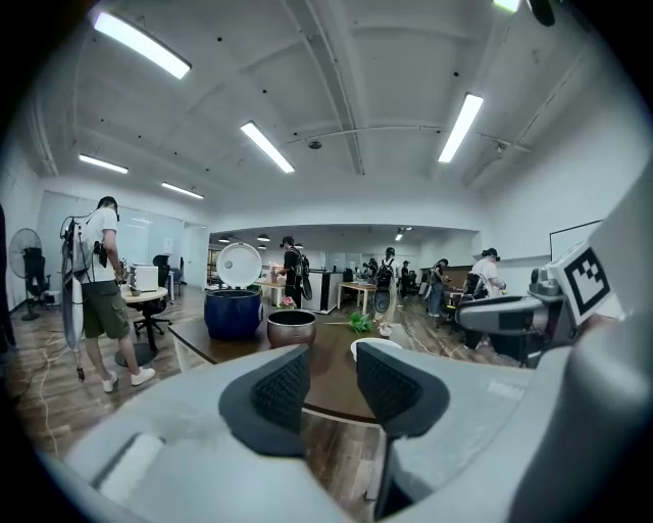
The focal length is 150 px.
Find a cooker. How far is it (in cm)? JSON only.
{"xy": [234, 313], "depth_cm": 60.1}
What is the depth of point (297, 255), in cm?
264.9
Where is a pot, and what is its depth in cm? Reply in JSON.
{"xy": [292, 328], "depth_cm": 53.8}
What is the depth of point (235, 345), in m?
0.557
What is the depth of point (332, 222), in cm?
346.2
